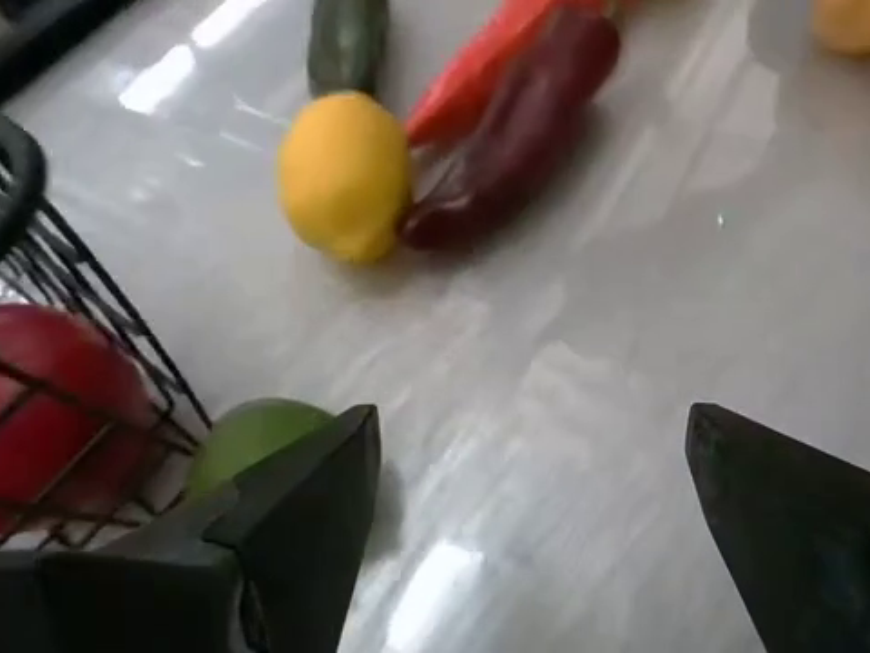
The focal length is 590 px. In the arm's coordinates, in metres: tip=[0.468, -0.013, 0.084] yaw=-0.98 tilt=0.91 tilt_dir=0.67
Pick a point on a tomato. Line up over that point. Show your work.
Tomato: pixel (44, 341)
Spot straight below the gripper: (540, 539)
Offset right in the picture ≈ -0.145 m
Offset up in the picture ≈ 0.048 m
Picture right, in the arm's axes = (cos(yaw), sin(yaw)) = (cos(-0.98), sin(-0.98)) = (0.557, -0.830)
Picture up, in the arm's axes = (-sin(yaw), cos(yaw)) = (0.830, 0.557)
Move = offset right * picture right + offset up * picture up = -0.145 * (0.557, -0.830) + 0.048 * (0.830, 0.557) = (-0.041, 0.147) m
Goal = tip + move = (0.468, -0.013) + (-0.041, 0.147) = (0.427, 0.134) m
Distance to move = sqrt((-0.041)^2 + 0.147^2) = 0.153 m
Lined up before the move (within 0.02 m)? 0.153 >= 0.02, so no
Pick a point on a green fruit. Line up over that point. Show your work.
Green fruit: pixel (265, 425)
Spot straight below the gripper: (540, 539)
Offset right in the picture ≈ -0.078 m
Offset up in the picture ≈ 0.026 m
Picture right, in the arm's axes = (cos(yaw), sin(yaw)) = (cos(-0.98), sin(-0.98)) = (0.557, -0.830)
Picture up, in the arm's axes = (-sin(yaw), cos(yaw)) = (0.830, 0.557)
Move = offset right * picture right + offset up * picture up = -0.078 * (0.557, -0.830) + 0.026 * (0.830, 0.557) = (-0.022, 0.079) m
Goal = tip + move = (0.468, -0.013) + (-0.022, 0.079) = (0.446, 0.066) m
Distance to move = sqrt((-0.022)^2 + 0.079^2) = 0.082 m
Lined up before the move (within 0.02 m)? 0.082 >= 0.02, so no
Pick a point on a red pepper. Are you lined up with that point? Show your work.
Red pepper: pixel (522, 142)
Spot straight below the gripper: (540, 539)
Offset right in the picture ≈ 0.001 m
Offset up in the picture ≈ 0.138 m
Picture right, in the arm's axes = (cos(yaw), sin(yaw)) = (cos(-0.98), sin(-0.98)) = (0.557, -0.830)
Picture up, in the arm's axes = (-sin(yaw), cos(yaw)) = (0.830, 0.557)
Move = offset right * picture right + offset up * picture up = 0.001 * (0.557, -0.830) + 0.138 * (0.830, 0.557) = (0.115, 0.076) m
Goal = tip + move = (0.468, -0.013) + (0.115, 0.076) = (0.583, 0.063) m
Distance to move = sqrt(0.115^2 + 0.076^2) = 0.138 m
Lined up (within 0.02 m)? 0.138 >= 0.02, so no
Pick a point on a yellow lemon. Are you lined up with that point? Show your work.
Yellow lemon: pixel (347, 165)
Spot straight below the gripper: (540, 539)
Offset right in the picture ≈ -0.061 m
Offset up in the picture ≈ 0.118 m
Picture right, in the arm's axes = (cos(yaw), sin(yaw)) = (cos(-0.98), sin(-0.98)) = (0.557, -0.830)
Picture up, in the arm's axes = (-sin(yaw), cos(yaw)) = (0.830, 0.557)
Move = offset right * picture right + offset up * picture up = -0.061 * (0.557, -0.830) + 0.118 * (0.830, 0.557) = (0.064, 0.116) m
Goal = tip + move = (0.468, -0.013) + (0.064, 0.116) = (0.532, 0.103) m
Distance to move = sqrt(0.064^2 + 0.116^2) = 0.132 m
Lined up (within 0.02 m)? 0.132 >= 0.02, so no
